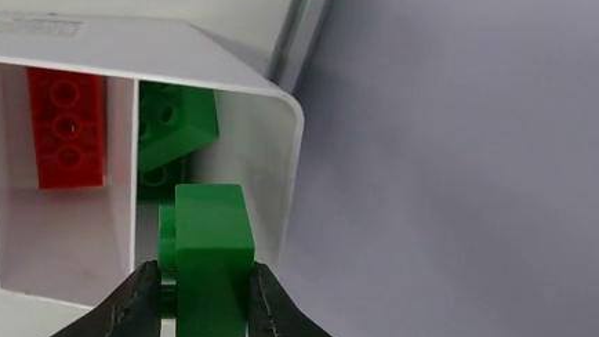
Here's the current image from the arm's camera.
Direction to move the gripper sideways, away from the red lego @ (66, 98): right.
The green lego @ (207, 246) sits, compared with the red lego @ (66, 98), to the right in the photo.
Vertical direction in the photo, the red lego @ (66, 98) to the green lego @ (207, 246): down.
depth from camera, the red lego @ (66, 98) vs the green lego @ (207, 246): farther
